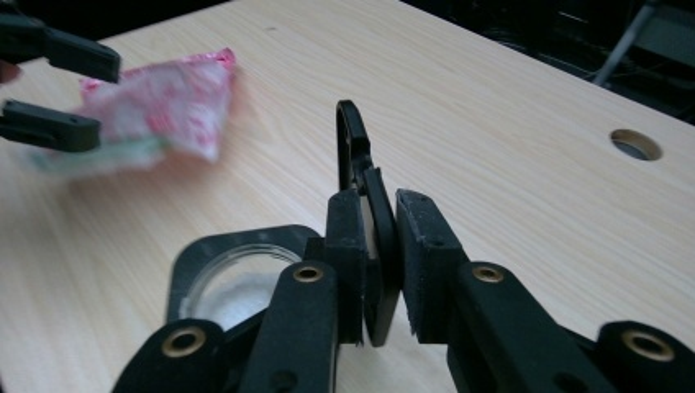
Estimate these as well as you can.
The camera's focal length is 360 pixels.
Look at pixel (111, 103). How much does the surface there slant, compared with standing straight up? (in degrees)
78
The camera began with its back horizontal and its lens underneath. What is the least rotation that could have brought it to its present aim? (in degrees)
40
